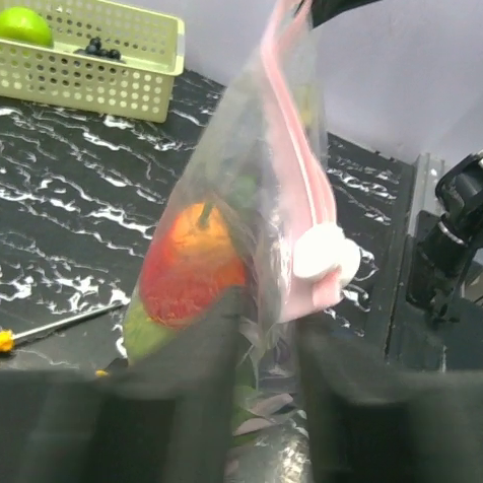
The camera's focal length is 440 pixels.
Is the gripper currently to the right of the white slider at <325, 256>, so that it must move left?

No.

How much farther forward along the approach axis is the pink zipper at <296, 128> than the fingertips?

3.1 centimetres.

